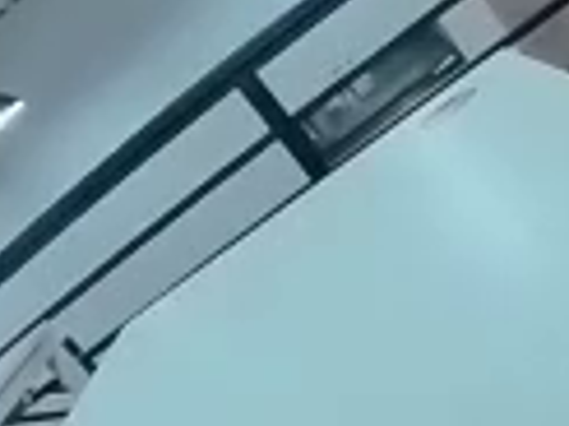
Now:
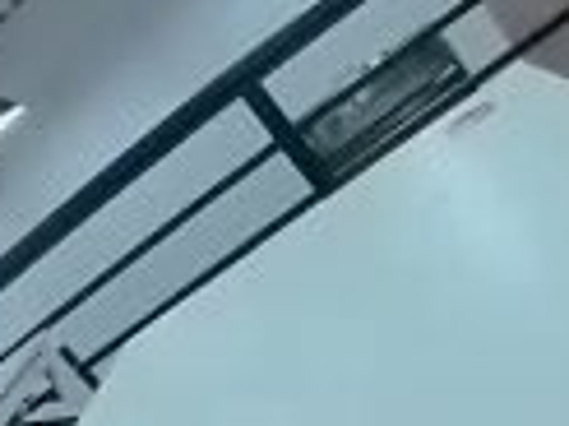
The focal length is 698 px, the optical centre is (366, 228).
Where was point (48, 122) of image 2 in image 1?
[48, 116]
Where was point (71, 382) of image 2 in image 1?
[74, 371]
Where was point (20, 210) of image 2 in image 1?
[22, 204]
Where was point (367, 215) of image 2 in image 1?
[361, 204]
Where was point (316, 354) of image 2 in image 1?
[302, 334]
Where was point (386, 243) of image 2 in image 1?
[379, 231]
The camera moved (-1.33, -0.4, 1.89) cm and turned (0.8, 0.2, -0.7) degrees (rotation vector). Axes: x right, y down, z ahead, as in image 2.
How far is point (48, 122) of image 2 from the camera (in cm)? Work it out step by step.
Match in image 1: (48, 116)
Lens distortion: too large to triangulate
Depth by eye ≈ 472.4 cm
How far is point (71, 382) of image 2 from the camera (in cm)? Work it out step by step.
Match in image 1: (74, 371)
Lens distortion: too large to triangulate
Depth by eye ≈ 167.1 cm
